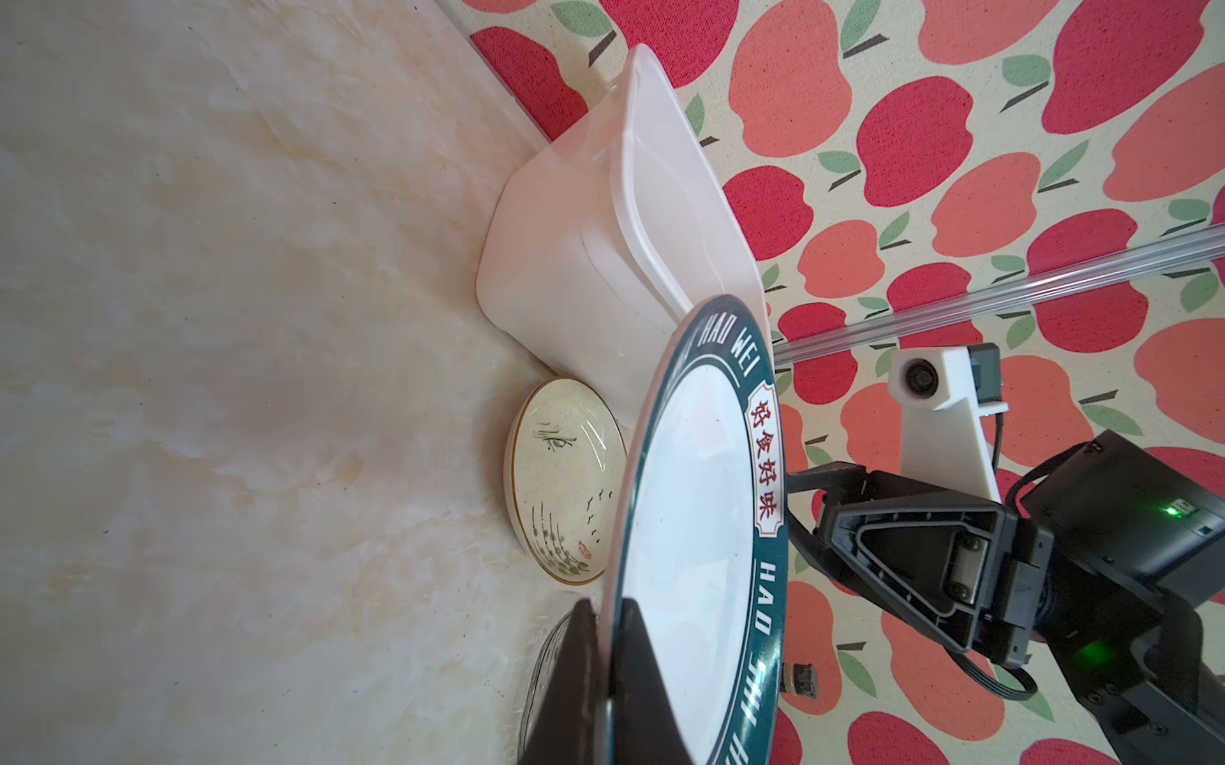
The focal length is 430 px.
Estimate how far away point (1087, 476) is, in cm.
22.3
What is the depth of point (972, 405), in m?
0.21
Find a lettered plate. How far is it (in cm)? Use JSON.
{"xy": [699, 530], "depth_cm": 15.7}
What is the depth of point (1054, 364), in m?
0.71
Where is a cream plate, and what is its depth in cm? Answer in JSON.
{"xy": [563, 468], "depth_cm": 42.1}
